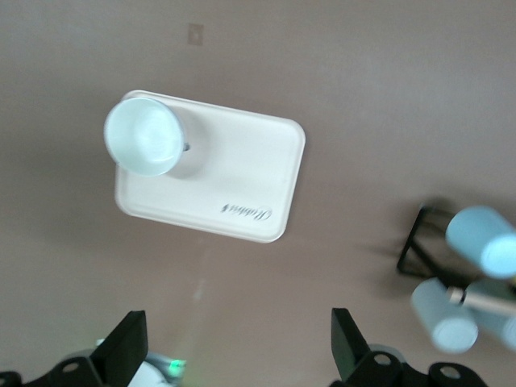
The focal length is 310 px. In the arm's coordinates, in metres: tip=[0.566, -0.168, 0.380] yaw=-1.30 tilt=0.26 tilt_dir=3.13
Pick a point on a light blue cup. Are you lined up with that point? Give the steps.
Light blue cup: pixel (143, 137)
Going straight down, the gripper lands at: (270, 158)
Offset right in the image ≈ -0.207 m
Offset up in the image ≈ 0.041 m
Image right, in the arm's axes = (cos(yaw), sin(yaw)) = (cos(-1.30), sin(-1.30)) = (0.267, -0.964)
Image up, in the arm's axes = (-sin(yaw), cos(yaw)) = (0.964, 0.267)
Move = offset right · image right + offset up · image up = -0.207 · (0.267, -0.964) + 0.041 · (0.964, 0.267) = (-0.016, 0.210) m
Target = tip + move = (0.566, -0.168) + (-0.016, 0.210) = (0.550, 0.042) m
Distance to move = √((-0.016)² + 0.210²) = 0.211 m
Lined up (within 0.02 m)? 0.211 ≥ 0.02, so no
